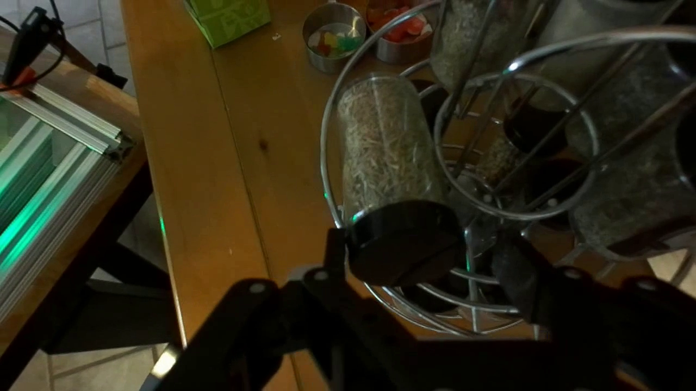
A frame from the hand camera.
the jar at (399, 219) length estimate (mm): 94
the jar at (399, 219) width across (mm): 40
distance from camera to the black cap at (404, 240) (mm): 138
